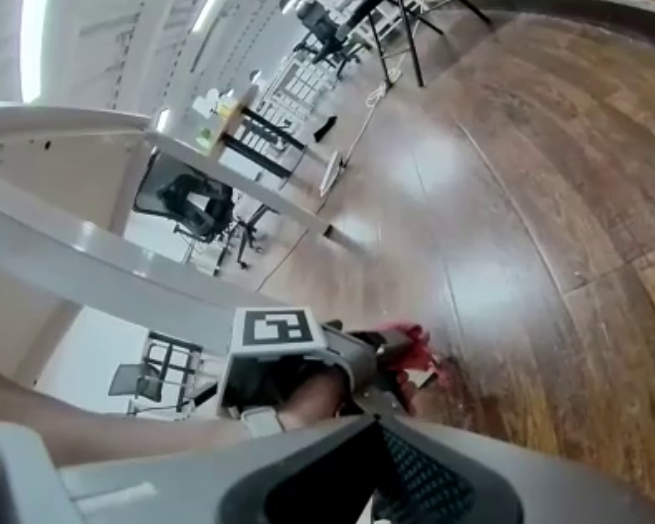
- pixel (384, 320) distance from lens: 0.522 m
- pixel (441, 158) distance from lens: 0.594 m
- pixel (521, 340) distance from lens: 0.266 m
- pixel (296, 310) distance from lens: 0.217 m
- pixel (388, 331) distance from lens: 0.253 m
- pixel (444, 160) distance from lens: 0.580 m
